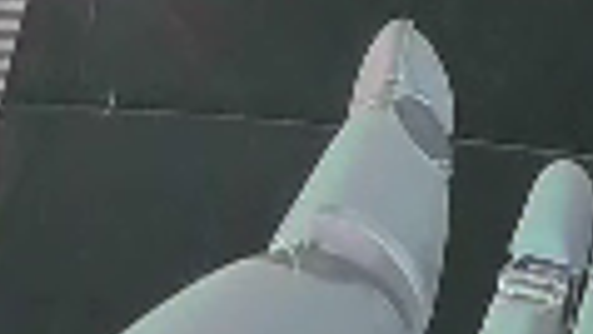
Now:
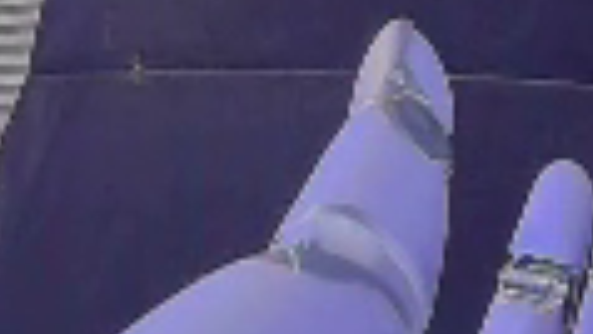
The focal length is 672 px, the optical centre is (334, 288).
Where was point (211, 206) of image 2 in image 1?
[181, 245]
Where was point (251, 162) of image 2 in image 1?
[220, 207]
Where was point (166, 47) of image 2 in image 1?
[140, 86]
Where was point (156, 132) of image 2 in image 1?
[127, 170]
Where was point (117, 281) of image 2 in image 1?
[82, 317]
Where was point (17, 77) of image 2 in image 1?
out of view
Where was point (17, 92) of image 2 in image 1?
out of view
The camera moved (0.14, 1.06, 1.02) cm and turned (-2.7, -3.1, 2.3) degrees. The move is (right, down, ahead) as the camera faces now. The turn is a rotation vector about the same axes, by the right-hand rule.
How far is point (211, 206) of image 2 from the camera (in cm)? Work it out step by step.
Match in image 1: (181, 245)
Lens distortion: too large to triangulate
Estimated depth ≈ 84.9 cm
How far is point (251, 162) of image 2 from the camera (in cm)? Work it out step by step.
Match in image 1: (220, 207)
Lens distortion: too large to triangulate
Estimated depth ≈ 83.5 cm
